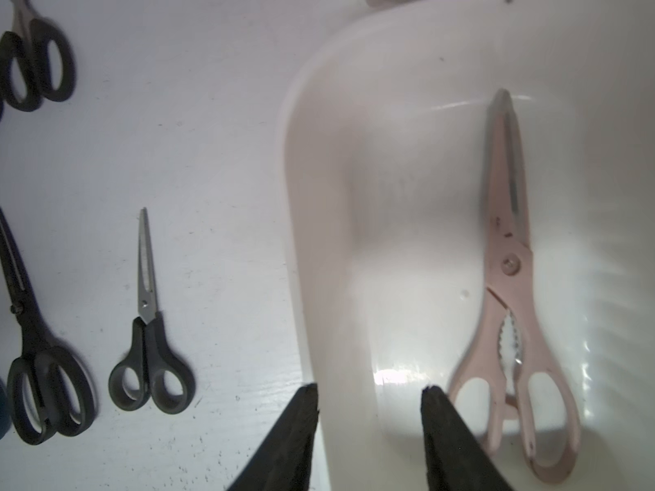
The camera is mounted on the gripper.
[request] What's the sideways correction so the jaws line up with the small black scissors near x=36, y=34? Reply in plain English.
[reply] Seen from the wrist camera, the small black scissors near x=36, y=34 is offset from the fingertips by 22.9 cm left.
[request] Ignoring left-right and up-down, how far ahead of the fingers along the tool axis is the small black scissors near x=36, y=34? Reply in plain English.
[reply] In the pointing direction, the distance still to close between the jaws and the small black scissors near x=36, y=34 is 16.6 cm.
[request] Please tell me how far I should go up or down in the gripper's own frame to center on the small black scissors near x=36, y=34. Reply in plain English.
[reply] The up/down move of the end effector in its own frame that lines it up with the small black scissors near x=36, y=34 is 12.4 cm up.
